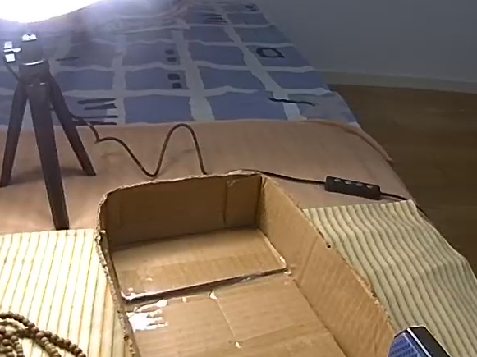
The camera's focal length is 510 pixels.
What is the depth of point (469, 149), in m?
1.452
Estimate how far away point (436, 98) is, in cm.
181.7
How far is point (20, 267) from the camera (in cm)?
46.0
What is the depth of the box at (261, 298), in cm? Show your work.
Actual size ≈ 18.7 cm
Edges: (127, 339), (354, 270)
Size in the image = sqrt((354 - 127)^2 + (339 - 270)^2) = 237 px
Depth = focal length * actual size / size in the image = 510 * 18.7 / 237 = 40.2 cm
